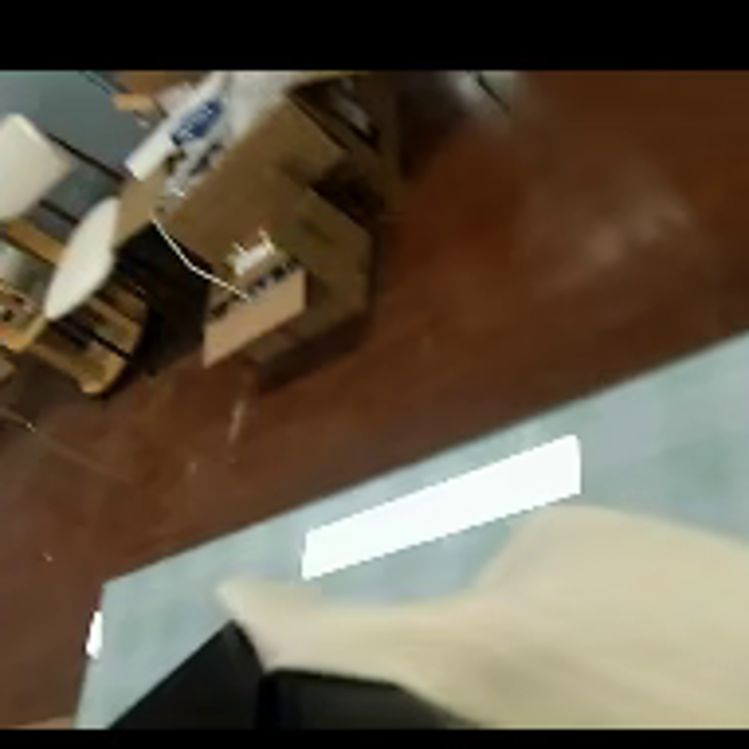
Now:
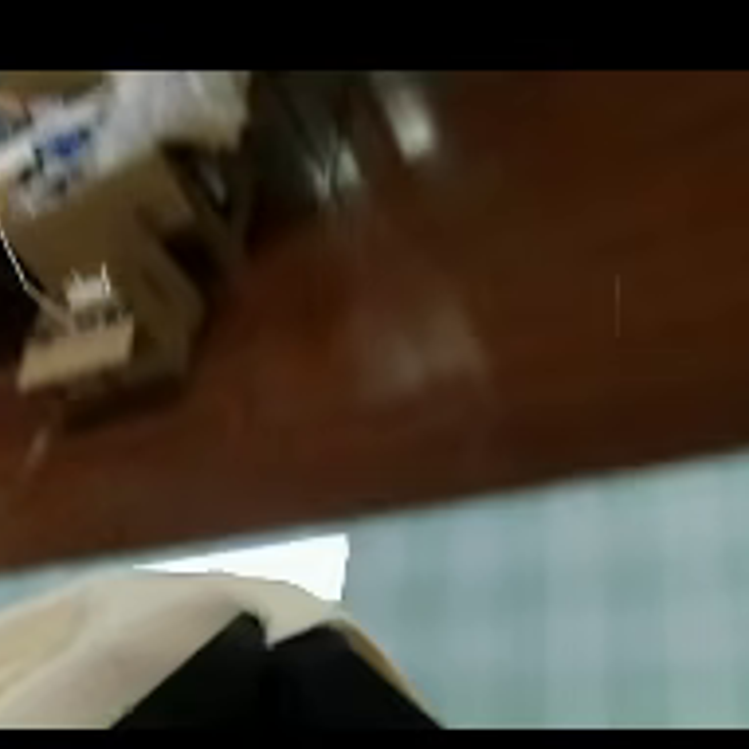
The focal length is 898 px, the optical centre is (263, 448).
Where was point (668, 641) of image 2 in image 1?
out of view
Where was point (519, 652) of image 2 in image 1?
out of view
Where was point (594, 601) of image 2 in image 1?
out of view
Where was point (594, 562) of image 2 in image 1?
out of view
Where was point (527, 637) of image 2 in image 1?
out of view
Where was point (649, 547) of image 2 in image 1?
out of view
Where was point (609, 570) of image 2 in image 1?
out of view
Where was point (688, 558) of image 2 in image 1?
out of view
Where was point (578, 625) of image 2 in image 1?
out of view
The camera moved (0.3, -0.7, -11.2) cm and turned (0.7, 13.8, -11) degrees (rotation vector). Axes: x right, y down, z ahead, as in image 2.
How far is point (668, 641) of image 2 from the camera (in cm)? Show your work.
Match in image 1: out of view, so can't triangulate
Depth ~ 54.8 cm
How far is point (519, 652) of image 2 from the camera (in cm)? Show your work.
Match in image 1: out of view, so can't triangulate
Depth ~ 59.3 cm
